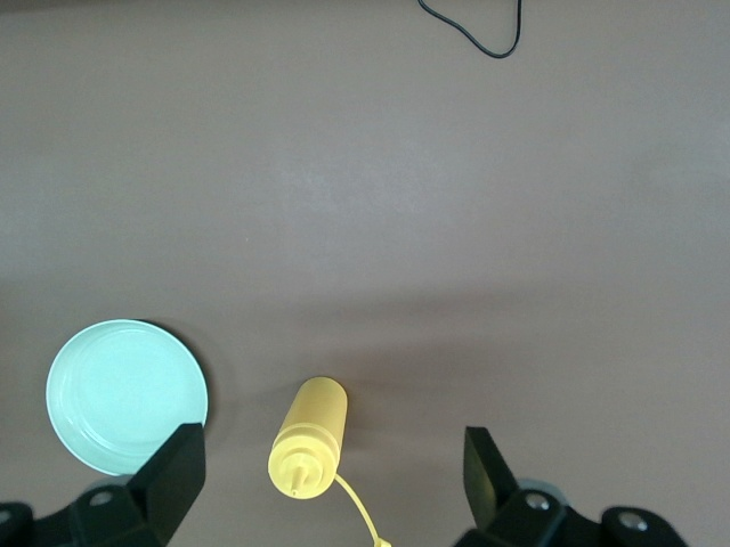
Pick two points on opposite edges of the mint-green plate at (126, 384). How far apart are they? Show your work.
True span ~ 19.5 cm
Edge pixels: (59, 436), (184, 346)
Apparent span = sqrt((184 - 59)**2 + (436 - 346)**2) = 154 px
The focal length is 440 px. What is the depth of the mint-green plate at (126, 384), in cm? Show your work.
Distance from the camera = focal length * true span / apparent span = 440 * 19.5 / 154 = 55.7 cm
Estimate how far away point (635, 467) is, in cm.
55.7
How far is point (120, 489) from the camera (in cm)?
10.9
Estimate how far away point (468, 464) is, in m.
0.143
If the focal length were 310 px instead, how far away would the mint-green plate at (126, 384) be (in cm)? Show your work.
Distance from the camera = focal length * true span / apparent span = 310 * 19.5 / 154 = 39.3 cm
